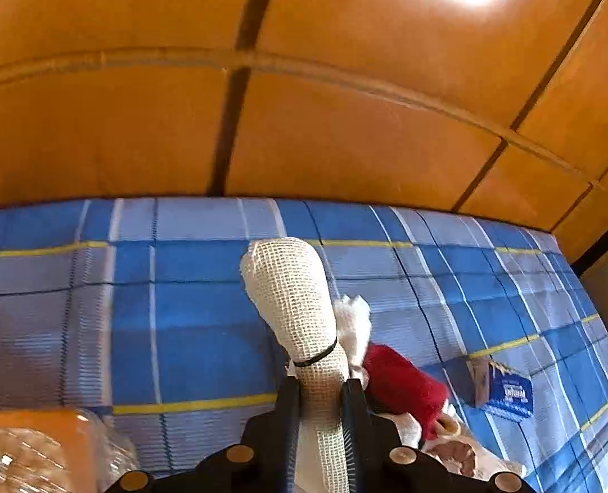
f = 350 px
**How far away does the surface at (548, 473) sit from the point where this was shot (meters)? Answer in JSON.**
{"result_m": 0.253}

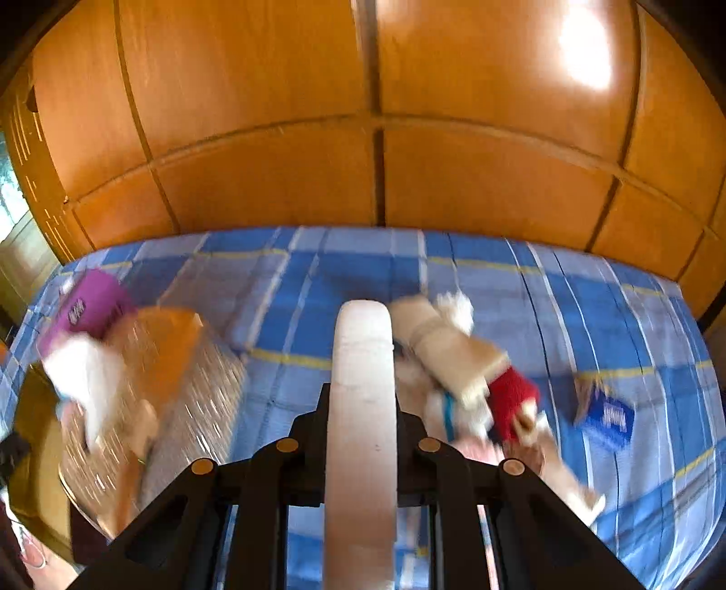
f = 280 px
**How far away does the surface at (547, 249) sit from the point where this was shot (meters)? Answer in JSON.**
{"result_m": 0.356}

